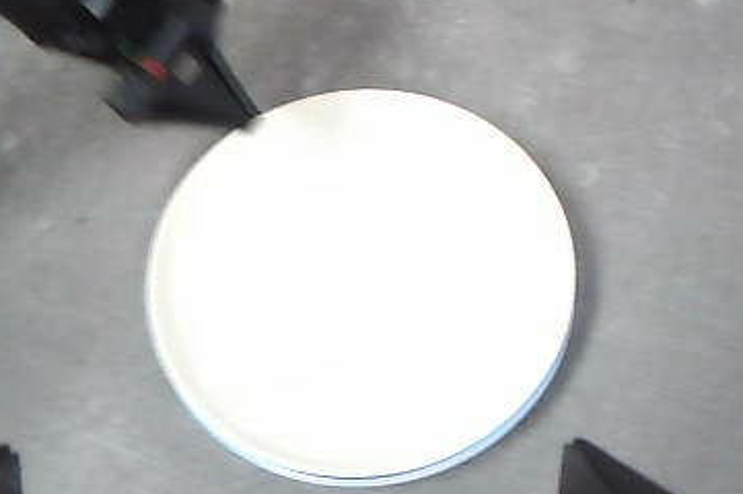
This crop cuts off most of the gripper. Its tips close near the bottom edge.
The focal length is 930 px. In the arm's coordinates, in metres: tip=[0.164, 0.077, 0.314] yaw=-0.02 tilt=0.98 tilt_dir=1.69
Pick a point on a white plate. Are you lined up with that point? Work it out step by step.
White plate: pixel (363, 268)
Where the gripper would land if it went straight down: below the picture
Offset right in the picture ≈ -0.020 m
Offset up in the picture ≈ 0.217 m
Picture right, in the arm's axes = (cos(yaw), sin(yaw)) = (cos(-0.02), sin(-0.02)) = (1.000, -0.020)
Picture up, in the arm's axes = (-sin(yaw), cos(yaw)) = (0.020, 1.000)
Move = offset right × picture right + offset up × picture up = -0.020 × (1.000, -0.020) + 0.217 × (0.020, 1.000) = (-0.016, 0.217) m
Goal = tip + move = (0.164, 0.077) + (-0.016, 0.217) = (0.148, 0.294) m
Distance to move = √((-0.016)² + 0.217²) = 0.218 m
Lined up (within 0.02 m)? 0.218 ≥ 0.02, so no
